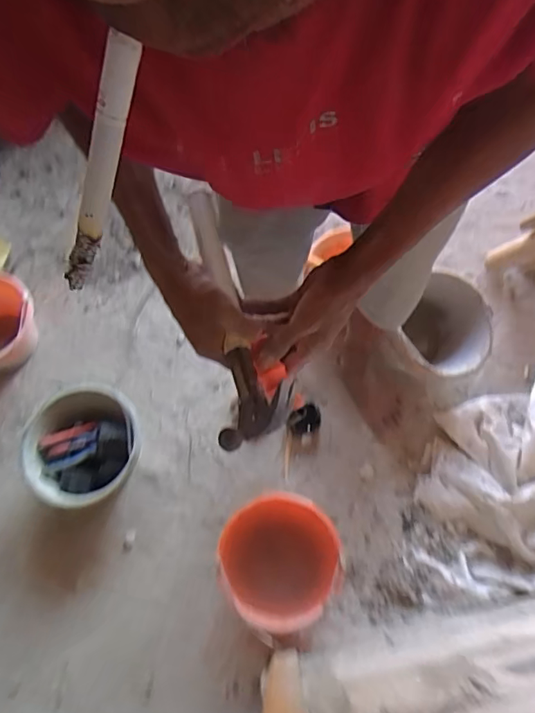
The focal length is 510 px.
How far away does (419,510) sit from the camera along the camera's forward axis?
1199 millimetres

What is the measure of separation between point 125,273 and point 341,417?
28.78 inches

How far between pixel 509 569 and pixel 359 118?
3.770ft

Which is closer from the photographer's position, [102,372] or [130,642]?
[130,642]

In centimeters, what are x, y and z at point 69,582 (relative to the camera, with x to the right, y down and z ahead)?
(-46.1, 52.8, 118.6)

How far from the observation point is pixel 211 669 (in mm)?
1098

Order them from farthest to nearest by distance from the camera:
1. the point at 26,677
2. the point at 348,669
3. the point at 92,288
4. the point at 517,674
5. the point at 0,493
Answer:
the point at 92,288, the point at 0,493, the point at 26,677, the point at 348,669, the point at 517,674

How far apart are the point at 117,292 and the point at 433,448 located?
3.086ft

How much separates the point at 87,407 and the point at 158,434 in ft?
0.618

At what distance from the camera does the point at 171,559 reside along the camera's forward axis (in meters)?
1.161

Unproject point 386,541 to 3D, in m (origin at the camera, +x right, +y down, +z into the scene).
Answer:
(0.273, 0.425, 1.165)

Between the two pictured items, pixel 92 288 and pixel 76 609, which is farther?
pixel 92 288

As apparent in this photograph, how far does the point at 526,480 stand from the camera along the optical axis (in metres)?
1.157

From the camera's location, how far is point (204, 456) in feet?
4.194

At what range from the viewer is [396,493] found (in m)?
1.218

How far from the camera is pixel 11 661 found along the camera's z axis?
3.568ft

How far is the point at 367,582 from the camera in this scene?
1144mm

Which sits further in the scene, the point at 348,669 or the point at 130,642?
the point at 130,642

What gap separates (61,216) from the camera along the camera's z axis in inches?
63.08

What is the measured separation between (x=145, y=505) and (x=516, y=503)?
84.5 cm

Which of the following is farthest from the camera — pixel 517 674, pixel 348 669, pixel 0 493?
pixel 0 493

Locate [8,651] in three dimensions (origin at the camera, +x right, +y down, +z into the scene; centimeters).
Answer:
(-55.5, 63.1, 108.9)

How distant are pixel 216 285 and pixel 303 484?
819 mm
